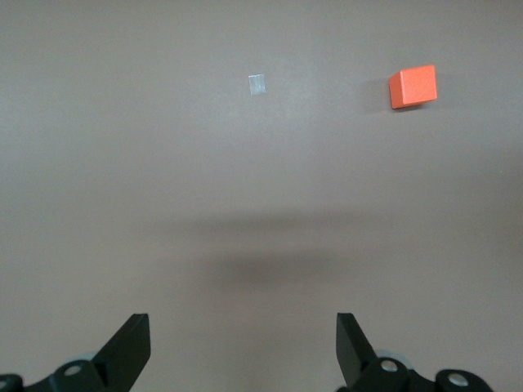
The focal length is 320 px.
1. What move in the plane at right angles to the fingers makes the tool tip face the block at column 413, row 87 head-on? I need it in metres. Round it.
0.22 m to the right, 0.20 m up.
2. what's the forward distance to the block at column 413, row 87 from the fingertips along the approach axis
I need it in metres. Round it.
0.31 m.
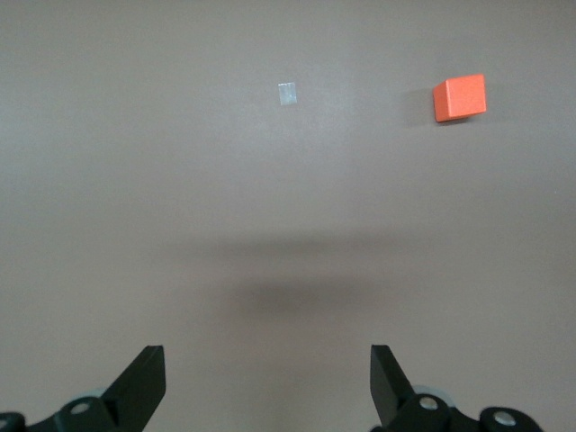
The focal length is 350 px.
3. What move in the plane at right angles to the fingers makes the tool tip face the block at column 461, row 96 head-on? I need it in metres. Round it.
0.23 m to the right, 0.20 m up.
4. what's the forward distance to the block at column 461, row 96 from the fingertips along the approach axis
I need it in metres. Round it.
0.31 m.
